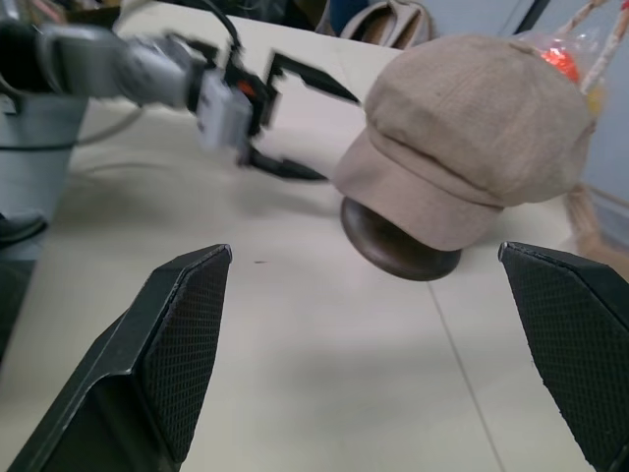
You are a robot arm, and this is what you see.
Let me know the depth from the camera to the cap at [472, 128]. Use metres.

0.301 m

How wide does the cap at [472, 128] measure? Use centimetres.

19.1 cm

